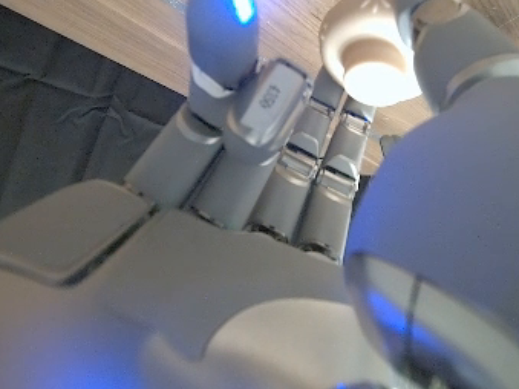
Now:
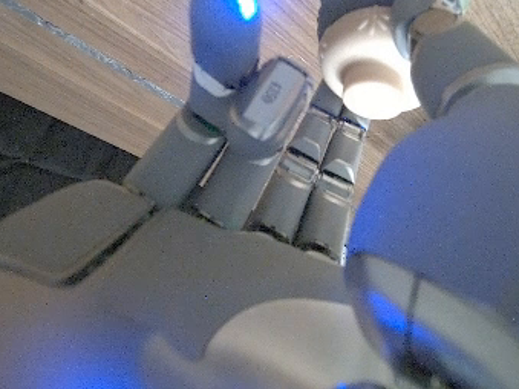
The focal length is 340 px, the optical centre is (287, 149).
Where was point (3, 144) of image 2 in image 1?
[12, 60]
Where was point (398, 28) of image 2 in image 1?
moved
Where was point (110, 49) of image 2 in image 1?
out of view
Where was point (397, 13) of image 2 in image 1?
moved
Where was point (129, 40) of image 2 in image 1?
out of view
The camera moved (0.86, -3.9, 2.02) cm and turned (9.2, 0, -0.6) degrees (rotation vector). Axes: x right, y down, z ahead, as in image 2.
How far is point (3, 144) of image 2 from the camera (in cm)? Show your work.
In image 1: (12, 60)
Lens distortion: small, but non-square pixels can throw off triangulation
Estimated depth ≈ 51.3 cm
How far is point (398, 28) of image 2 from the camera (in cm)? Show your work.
In image 1: it moved, so can't triangulate
Estimated depth ≈ 10.6 cm
